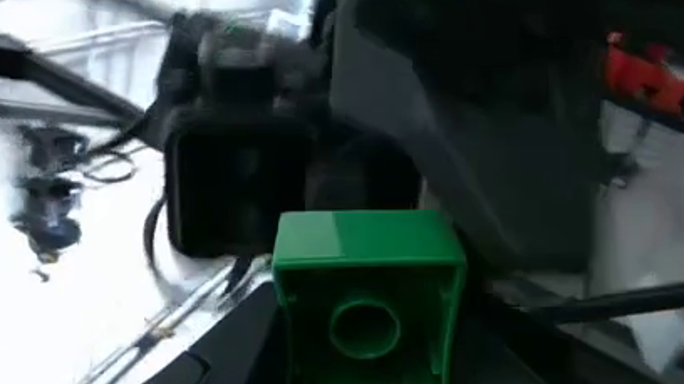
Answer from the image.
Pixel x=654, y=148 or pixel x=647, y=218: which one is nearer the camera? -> Pixel x=654, y=148
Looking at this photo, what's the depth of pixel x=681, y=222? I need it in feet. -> 9.8 feet
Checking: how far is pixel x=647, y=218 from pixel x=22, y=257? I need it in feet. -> 11.8 feet
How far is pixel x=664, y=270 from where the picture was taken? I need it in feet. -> 9.4 feet
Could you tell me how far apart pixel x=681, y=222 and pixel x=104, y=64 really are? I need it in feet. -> 10.4 feet
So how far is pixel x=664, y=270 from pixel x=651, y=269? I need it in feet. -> 0.5 feet
